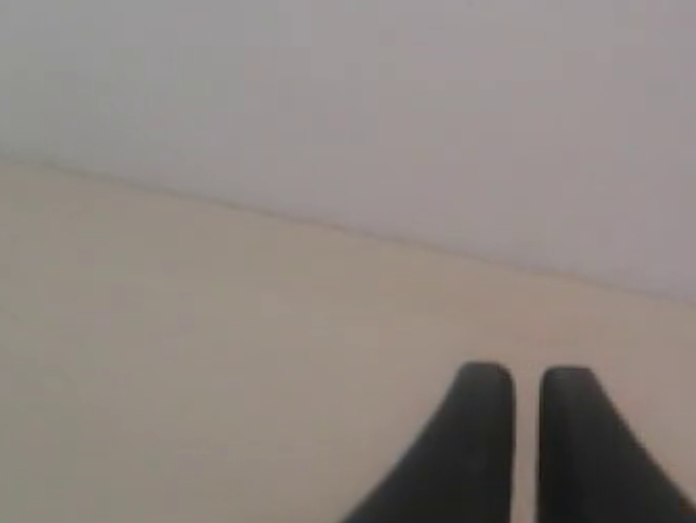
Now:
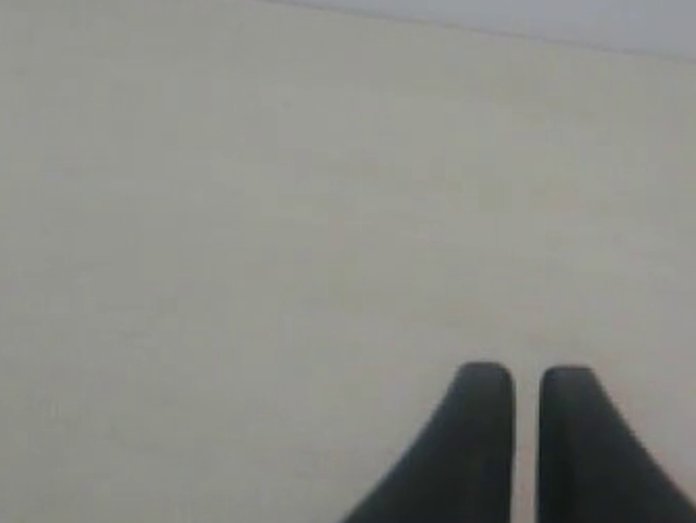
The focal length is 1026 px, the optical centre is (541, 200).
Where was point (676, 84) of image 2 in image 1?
[620, 315]
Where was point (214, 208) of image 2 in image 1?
[156, 416]
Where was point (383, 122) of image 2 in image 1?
[334, 336]
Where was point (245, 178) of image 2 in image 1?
[191, 387]
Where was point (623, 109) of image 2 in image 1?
[569, 337]
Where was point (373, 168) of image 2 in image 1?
[319, 383]
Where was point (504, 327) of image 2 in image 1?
out of view
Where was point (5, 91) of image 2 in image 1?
out of view
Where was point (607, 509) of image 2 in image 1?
on the gripper
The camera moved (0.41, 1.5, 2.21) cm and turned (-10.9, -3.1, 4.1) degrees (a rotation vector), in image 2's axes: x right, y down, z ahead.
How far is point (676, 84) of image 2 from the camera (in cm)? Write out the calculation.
Same point in image 1: (620, 315)
Lens distortion: small
With the camera's turn undone = (620, 315) rotated by (10.9, 3.1, -4.1) degrees = (677, 111)
Parallax in y = 111 − 84 = 27 px
Pixels from centre = 111 − 200 = -89 px
Depth = (focal length × move down − pixels from centre × move ahead) ÷ parallax = (1026 × 1.5 − (-89) × 2.21) ÷ 27 = (1539 − (-196.69)) ÷ 27 = 1735.69 ÷ 27 = 64.3 cm
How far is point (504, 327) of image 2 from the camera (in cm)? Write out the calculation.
Same point in image 1: out of view, so can't triangulate
Depth ≈ 43.2 cm
